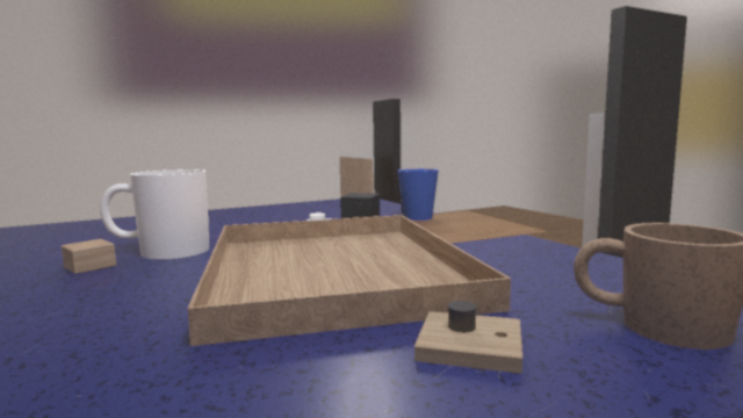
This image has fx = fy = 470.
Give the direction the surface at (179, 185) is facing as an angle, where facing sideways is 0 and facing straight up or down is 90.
1°
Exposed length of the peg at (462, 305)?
16 mm
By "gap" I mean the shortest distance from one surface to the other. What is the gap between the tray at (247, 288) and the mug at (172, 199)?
20 mm
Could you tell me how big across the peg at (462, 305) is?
19 mm
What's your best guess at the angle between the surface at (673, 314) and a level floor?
85°
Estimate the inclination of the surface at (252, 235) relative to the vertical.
1°
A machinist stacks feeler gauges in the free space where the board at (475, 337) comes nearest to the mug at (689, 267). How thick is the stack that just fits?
60 mm
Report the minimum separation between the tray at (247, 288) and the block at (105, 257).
116 mm
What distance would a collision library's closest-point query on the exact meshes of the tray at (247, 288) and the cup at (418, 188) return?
100 mm
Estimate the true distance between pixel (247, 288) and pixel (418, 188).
391 mm
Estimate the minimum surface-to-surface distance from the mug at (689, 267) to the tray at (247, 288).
47 mm
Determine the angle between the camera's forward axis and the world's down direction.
81°
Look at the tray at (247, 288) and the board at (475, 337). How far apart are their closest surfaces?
6 mm
